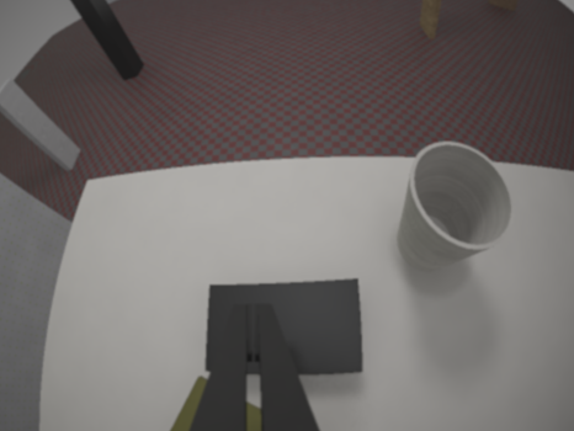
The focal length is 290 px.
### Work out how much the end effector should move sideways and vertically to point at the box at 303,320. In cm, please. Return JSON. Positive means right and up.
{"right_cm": 4.0, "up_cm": -7.2}

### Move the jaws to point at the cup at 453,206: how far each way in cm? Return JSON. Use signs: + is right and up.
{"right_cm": 17.7, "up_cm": 1.3}

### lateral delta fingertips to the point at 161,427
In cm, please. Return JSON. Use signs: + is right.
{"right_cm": -8.6}

